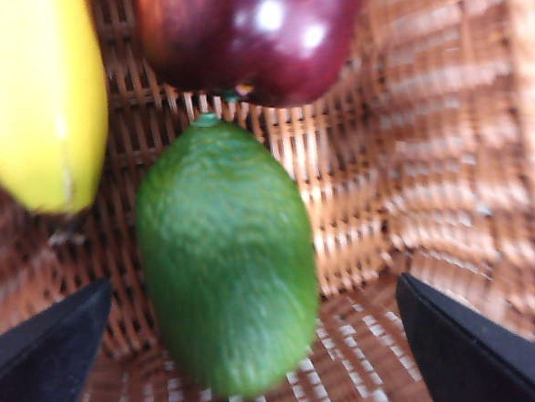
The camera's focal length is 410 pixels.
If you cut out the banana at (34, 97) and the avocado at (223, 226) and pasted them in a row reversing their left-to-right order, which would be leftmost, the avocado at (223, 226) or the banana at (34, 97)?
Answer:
the avocado
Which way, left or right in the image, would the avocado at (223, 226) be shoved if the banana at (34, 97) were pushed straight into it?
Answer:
right
